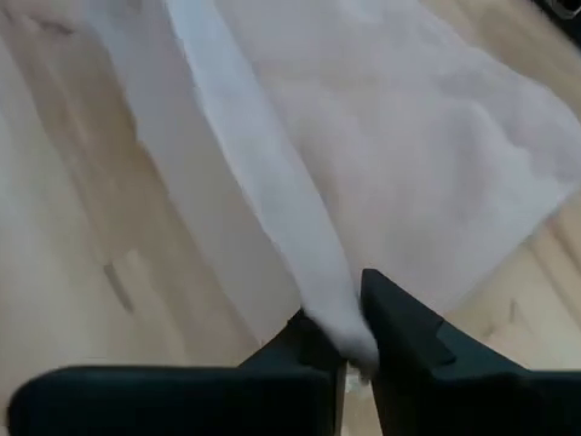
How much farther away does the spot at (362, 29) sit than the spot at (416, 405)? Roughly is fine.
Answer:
12 cm
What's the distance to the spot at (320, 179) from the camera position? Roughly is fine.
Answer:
17 cm
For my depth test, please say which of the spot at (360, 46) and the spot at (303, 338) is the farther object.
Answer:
the spot at (360, 46)
